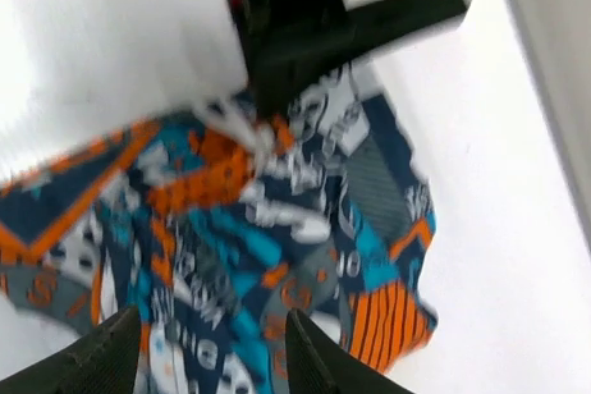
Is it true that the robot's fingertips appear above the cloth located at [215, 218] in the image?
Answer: no
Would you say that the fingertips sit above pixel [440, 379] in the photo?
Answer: yes
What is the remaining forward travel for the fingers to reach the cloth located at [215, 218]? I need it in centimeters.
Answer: 13.2
